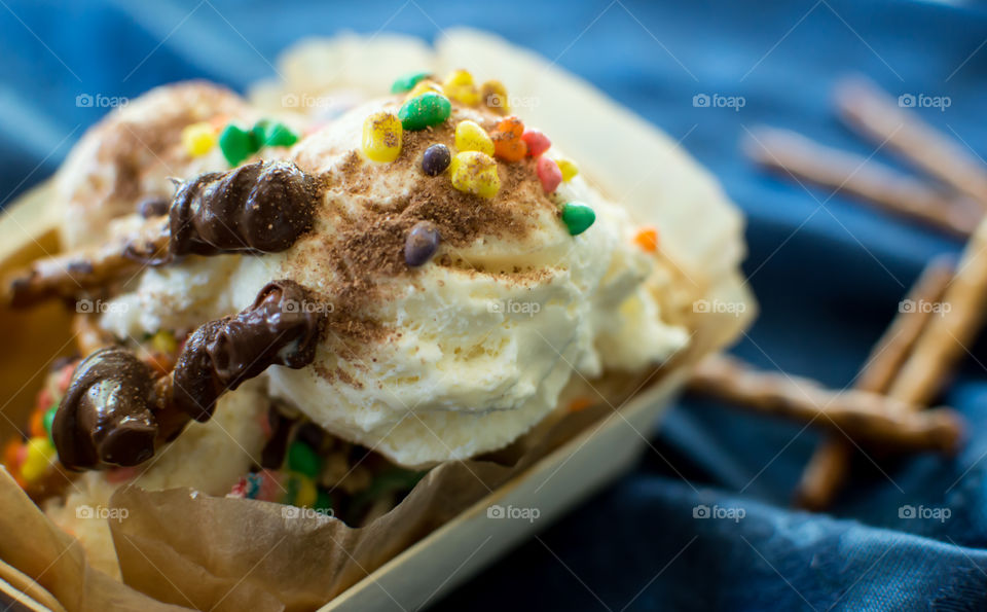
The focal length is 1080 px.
(1) Tell me: the pretzel stick at column 829, row 406 or the pretzel rod at column 189, row 391, which is nearer the camera?
Solution: The pretzel rod.
(2) How big is the vanilla ice cream scoop at column 442, row 302 along its longest side? A rough figure will do.
Solution: Around 0.07 meters.
